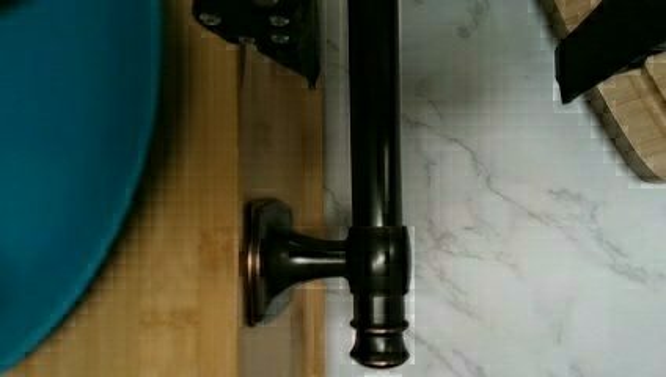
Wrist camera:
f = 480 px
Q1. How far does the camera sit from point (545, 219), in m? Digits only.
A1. 0.269

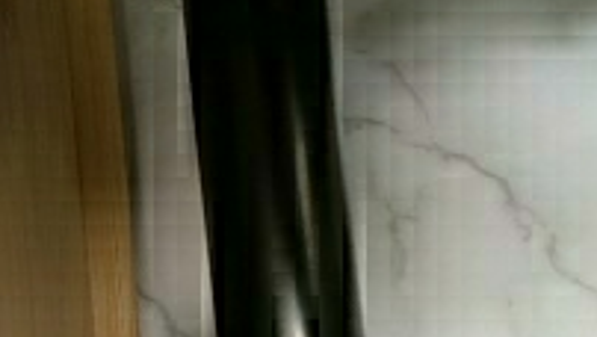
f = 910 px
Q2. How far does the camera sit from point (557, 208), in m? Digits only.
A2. 0.213

